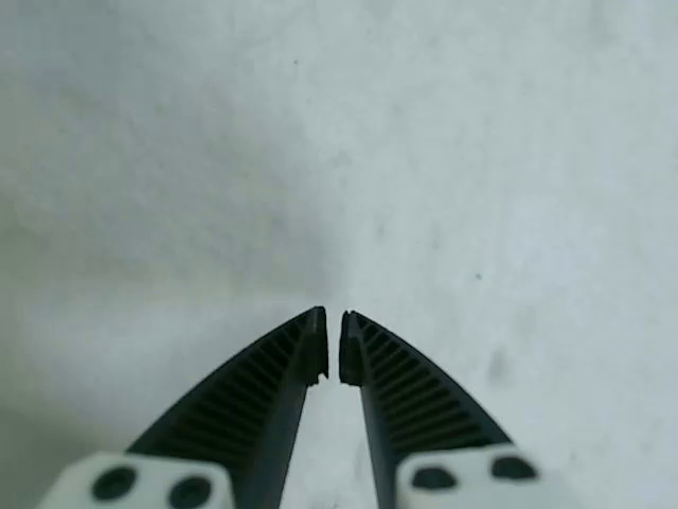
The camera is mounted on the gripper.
The estimated depth of the surface at <318, 490> from the camera is 16 cm.
The camera is separated from the surface at <553, 125> by 12 cm.
In terms of distance to the camera, between the surface at <85, 477> and the surface at <229, 77> the larger belongs to the surface at <229, 77>.
